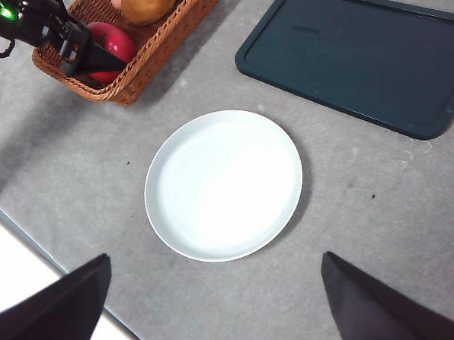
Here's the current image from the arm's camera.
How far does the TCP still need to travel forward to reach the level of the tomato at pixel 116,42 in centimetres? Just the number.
38.9
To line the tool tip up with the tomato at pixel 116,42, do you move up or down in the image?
up
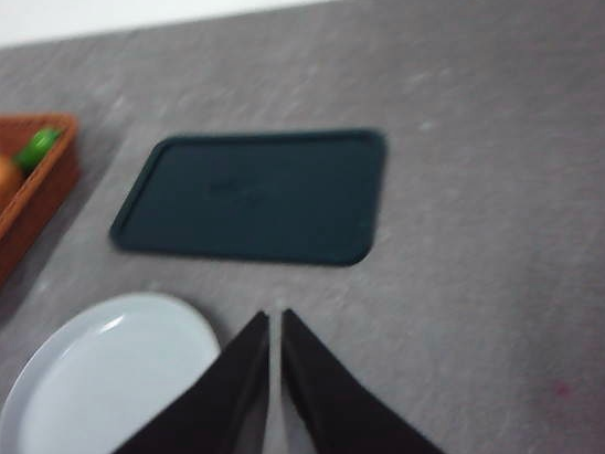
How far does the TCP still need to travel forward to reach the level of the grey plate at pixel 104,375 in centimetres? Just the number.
23.0
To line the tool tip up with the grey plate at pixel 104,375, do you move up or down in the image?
down
